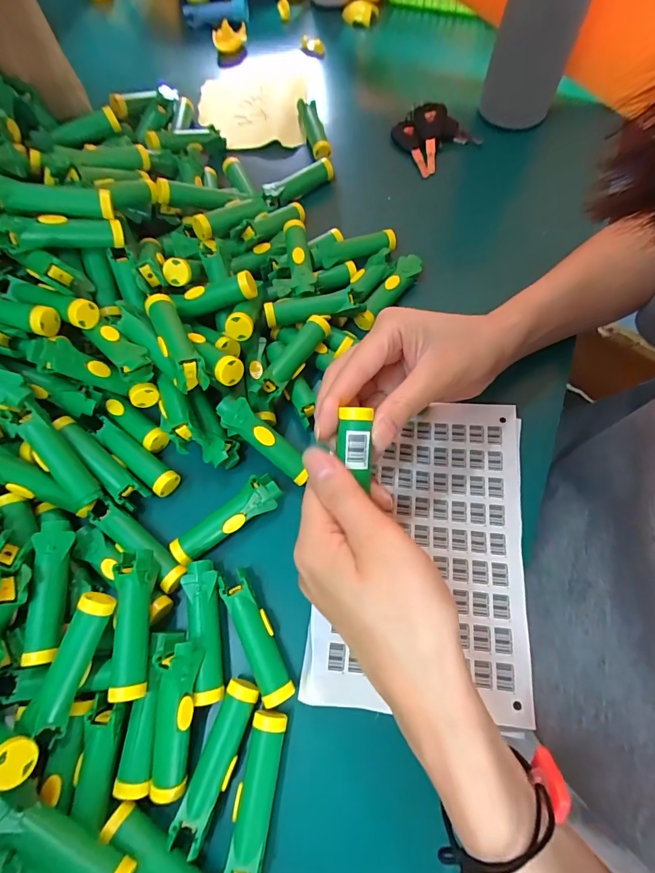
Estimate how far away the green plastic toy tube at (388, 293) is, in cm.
35.9
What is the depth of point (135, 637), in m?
0.238
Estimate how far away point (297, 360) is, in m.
0.304
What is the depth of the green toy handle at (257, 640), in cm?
26.0
